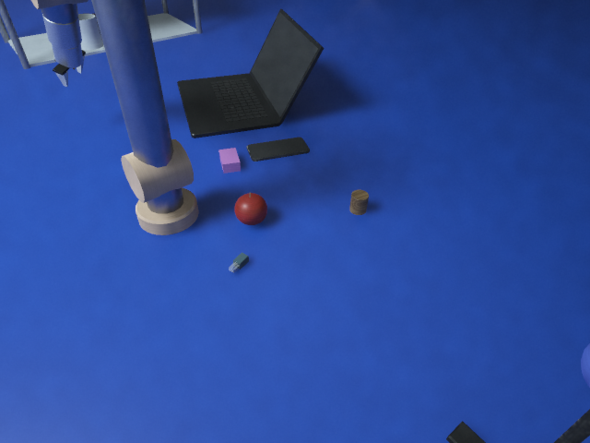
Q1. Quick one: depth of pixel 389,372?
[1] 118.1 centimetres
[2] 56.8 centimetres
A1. 2

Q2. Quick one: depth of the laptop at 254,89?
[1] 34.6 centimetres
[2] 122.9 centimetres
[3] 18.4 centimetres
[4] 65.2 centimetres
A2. 2

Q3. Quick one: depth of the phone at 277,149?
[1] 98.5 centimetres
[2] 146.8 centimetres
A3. 1

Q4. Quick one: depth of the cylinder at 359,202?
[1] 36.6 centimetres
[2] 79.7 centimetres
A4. 2

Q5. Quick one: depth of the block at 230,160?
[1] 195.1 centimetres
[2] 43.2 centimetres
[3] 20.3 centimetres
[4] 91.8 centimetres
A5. 4

